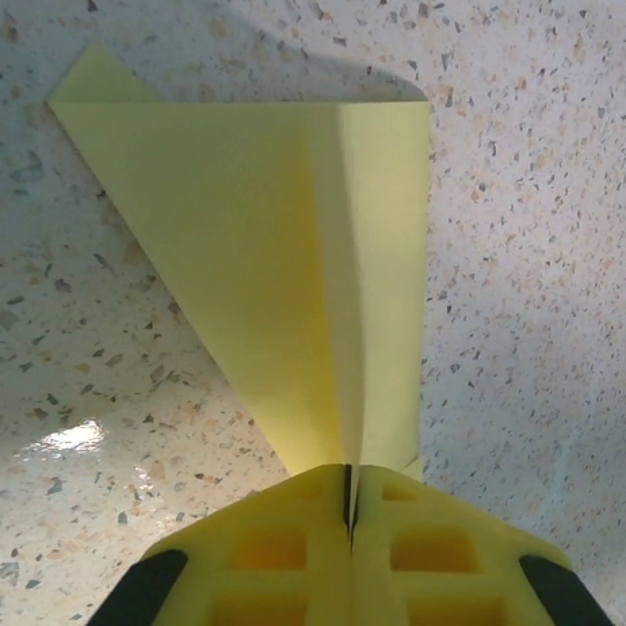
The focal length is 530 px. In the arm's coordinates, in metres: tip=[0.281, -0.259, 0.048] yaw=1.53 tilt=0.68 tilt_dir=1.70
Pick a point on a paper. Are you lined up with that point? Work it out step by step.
Paper: pixel (278, 213)
Going straight down, the gripper lands at: (251, 404)
Gap right in the picture ≈ 0.009 m
Gap up in the picture ≈ 0.042 m
Picture right, in the arm's axes = (cos(yaw), sin(yaw)) = (cos(1.53), sin(1.53)) = (0.041, 0.999)
Picture up, in the arm's axes = (-sin(yaw), cos(yaw)) = (-0.999, 0.041)
Move = gap right × picture right + gap up × picture up = 0.009 × (0.041, 0.999) + 0.042 × (-0.999, 0.041) = (-0.042, 0.011) m
New position = tip + move = (0.281, -0.259) + (-0.042, 0.011) = (0.239, -0.248) m
Distance to move = √((-0.042)² + 0.011²) = 0.043 m
Lined up (within 0.02 m)? 0.043 ≥ 0.02, so no
